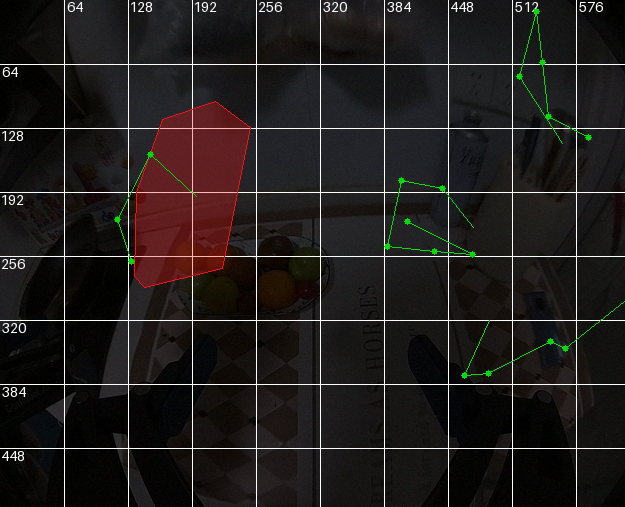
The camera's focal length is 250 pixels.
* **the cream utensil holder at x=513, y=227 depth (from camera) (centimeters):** 30
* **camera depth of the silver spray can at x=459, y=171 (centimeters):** 38
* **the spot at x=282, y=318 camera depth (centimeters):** 38
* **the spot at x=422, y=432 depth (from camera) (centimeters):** 24
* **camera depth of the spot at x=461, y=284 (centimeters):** 39
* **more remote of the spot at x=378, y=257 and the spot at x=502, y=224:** spot at x=378, y=257
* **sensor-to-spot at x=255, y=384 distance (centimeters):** 31
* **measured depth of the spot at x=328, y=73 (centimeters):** 33
